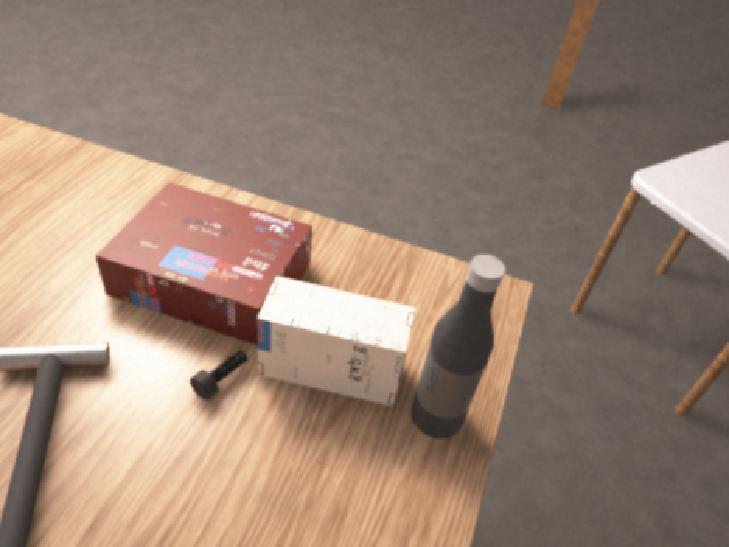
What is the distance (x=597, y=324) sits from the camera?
175.3 cm

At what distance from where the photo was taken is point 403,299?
2.721 feet

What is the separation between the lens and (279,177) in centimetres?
207.9

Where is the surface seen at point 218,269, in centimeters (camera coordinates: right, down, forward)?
(-17.0, -0.4, 73.8)

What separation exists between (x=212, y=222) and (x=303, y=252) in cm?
12.0

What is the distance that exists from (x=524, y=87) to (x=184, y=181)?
213.5 cm

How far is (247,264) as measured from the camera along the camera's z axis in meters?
0.75

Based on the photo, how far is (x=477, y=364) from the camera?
1.953 ft

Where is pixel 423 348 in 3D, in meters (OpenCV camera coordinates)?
(0.073, 0.093, 0.772)

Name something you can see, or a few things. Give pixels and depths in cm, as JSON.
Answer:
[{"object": "box", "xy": [204, 260], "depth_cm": 74.7}, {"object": "hammer", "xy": [22, 487], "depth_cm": 57.1}, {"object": "bottle", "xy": [457, 353], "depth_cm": 58.5}, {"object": "bolt", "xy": [210, 381], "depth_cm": 67.1}]

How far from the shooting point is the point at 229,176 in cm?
205.6

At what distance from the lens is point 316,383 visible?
27.75 inches

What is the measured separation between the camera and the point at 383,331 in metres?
0.66

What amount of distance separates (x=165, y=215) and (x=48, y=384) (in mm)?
248

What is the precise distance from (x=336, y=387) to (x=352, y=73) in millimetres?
2174
